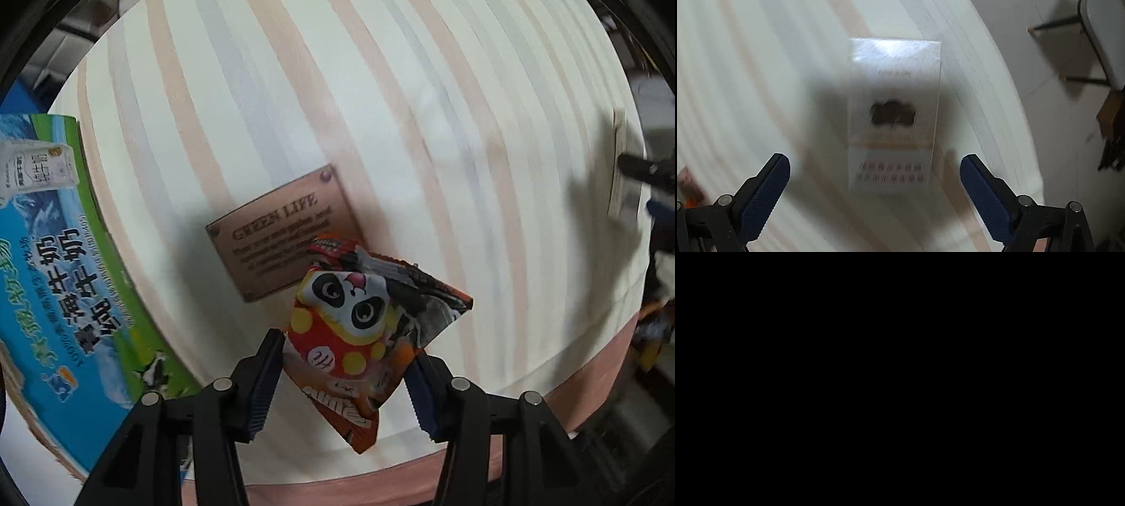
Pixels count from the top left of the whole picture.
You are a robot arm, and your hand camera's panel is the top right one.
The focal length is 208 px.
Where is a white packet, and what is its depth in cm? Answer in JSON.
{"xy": [895, 117], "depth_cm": 12.8}
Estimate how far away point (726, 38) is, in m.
0.135
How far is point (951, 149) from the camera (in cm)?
13.3
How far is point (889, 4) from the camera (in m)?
0.122
